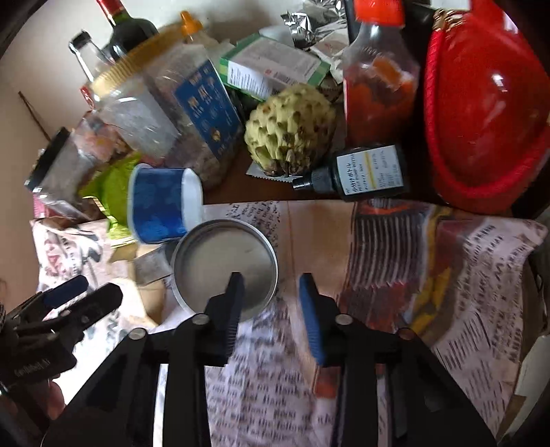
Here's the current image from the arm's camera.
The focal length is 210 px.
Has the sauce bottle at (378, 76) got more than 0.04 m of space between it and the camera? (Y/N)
Y
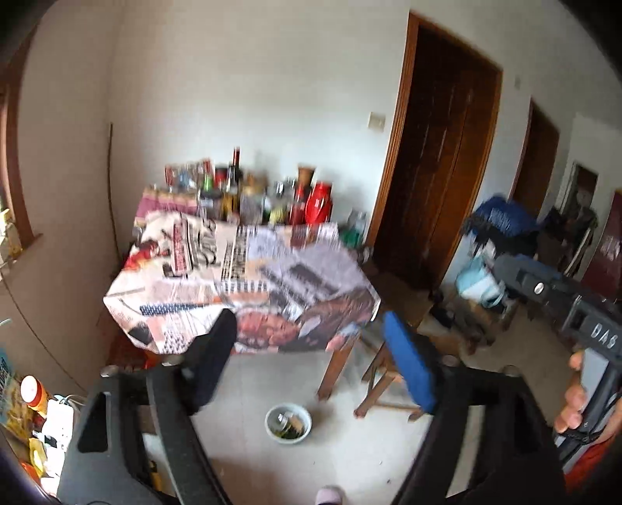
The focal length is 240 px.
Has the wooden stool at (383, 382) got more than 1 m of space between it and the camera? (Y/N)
N
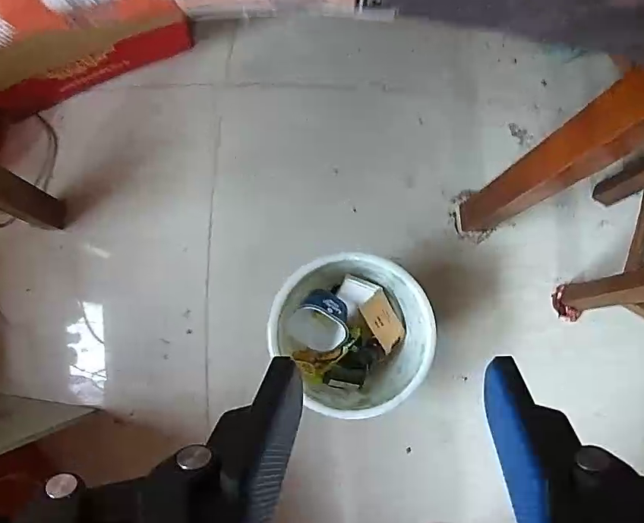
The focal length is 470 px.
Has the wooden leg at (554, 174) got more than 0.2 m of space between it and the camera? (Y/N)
Y
